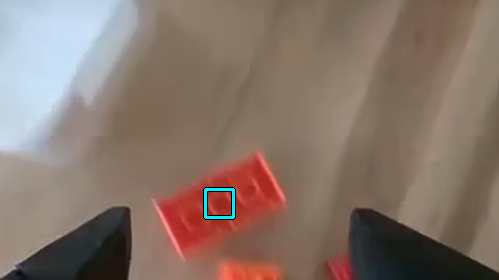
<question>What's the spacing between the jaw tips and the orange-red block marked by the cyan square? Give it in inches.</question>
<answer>Distance is 6.4 inches.</answer>
